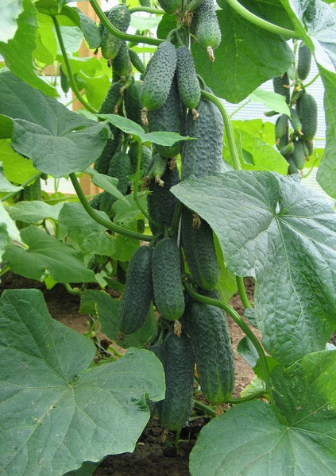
A straight line from the plant stem at <242, 327> to the cluster of cucumber at <298, 116> would be 94.8 cm long.
In camera coordinates, the plant stem at <242, 327> has a depth of 97.8 cm.
The surface at <181, 343> sits 99.2 cm from the camera.
Looking through the camera, the cluster of cucumber at <298, 116> is about 184.7 cm away.
distance from the surface at <11, 82> to the bumpy cucumber at <211, 350> is roughly 36.5 cm
The bumpy cucumber at <211, 350> sits 97.8 cm from the camera.
Relative to the camera, the large green leaf at <241, 57> sits at a depth of 116.2 cm.
